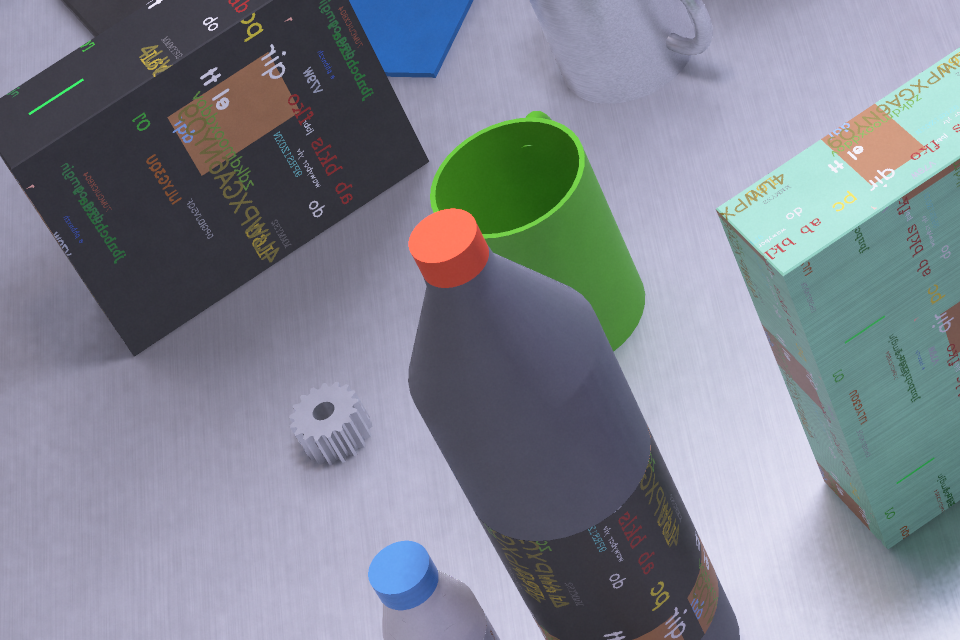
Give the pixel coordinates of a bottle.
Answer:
(554, 449)

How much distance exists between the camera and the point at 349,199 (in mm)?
1622

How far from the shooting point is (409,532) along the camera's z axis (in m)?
1.450

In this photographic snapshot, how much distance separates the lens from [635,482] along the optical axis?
47.69 inches

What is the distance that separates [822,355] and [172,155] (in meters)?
0.463

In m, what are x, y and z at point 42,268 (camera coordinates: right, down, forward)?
(-0.271, -0.032, 1.691)

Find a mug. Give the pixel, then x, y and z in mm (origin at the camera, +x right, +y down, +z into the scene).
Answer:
(525, 188), at (25, -72, 1500)

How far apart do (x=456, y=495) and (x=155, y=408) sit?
21.7 cm

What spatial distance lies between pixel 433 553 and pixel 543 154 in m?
0.225

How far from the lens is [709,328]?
1474 millimetres

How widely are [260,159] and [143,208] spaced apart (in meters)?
0.074

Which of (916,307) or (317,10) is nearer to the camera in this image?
(916,307)

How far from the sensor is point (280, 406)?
60.77 inches

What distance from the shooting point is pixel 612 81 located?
1.601 metres

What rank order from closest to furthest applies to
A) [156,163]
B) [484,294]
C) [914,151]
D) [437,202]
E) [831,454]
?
1. [484,294]
2. [914,151]
3. [831,454]
4. [437,202]
5. [156,163]

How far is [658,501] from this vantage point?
1.232 m

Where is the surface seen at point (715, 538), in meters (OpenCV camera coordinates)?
(0.119, 0.111, 1.379)

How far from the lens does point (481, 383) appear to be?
45.21 inches

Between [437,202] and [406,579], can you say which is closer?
[406,579]
